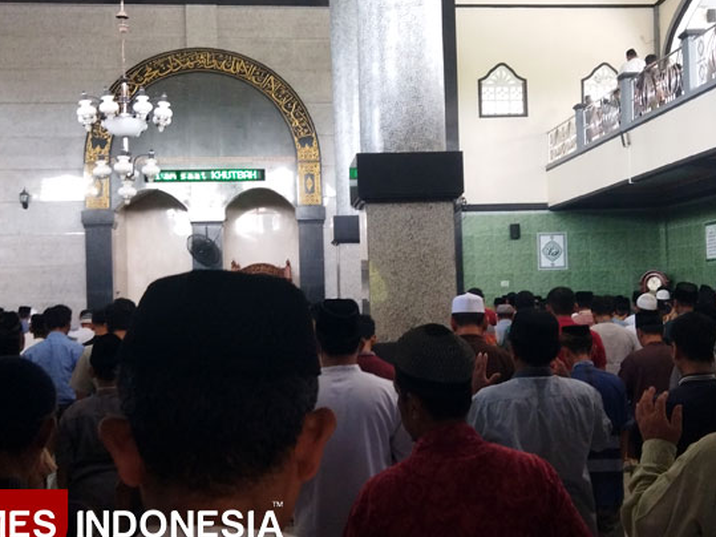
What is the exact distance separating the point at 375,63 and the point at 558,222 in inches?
416

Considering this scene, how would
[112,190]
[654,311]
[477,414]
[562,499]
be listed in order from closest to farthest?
1. [562,499]
2. [477,414]
3. [654,311]
4. [112,190]

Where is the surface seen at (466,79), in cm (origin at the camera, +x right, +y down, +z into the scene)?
(189, -327, 1507)

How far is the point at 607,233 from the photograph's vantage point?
14930 mm

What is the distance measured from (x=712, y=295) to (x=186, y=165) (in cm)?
963

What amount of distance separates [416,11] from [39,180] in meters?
11.1

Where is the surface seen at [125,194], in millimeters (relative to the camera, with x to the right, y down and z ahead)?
(-3265, -1037, 12431)

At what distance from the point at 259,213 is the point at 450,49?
4.38m

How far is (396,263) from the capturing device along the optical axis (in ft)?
15.5

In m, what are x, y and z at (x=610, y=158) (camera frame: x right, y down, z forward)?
(3.54, -1.54, 12.16)

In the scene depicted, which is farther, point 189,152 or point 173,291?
point 189,152

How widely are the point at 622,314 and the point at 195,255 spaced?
8404 mm

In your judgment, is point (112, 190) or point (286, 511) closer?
point (286, 511)

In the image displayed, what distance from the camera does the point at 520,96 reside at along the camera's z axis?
597 inches

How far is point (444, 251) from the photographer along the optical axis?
4728mm

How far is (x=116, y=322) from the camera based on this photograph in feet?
16.4

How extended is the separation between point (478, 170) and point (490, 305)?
2316 millimetres

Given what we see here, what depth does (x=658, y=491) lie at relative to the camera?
1.91 meters

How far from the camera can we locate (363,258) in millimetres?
6022

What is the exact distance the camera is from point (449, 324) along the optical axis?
182 inches

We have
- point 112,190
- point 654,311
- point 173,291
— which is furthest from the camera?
point 112,190

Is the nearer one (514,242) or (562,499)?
(562,499)

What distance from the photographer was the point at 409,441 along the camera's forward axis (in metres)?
2.81
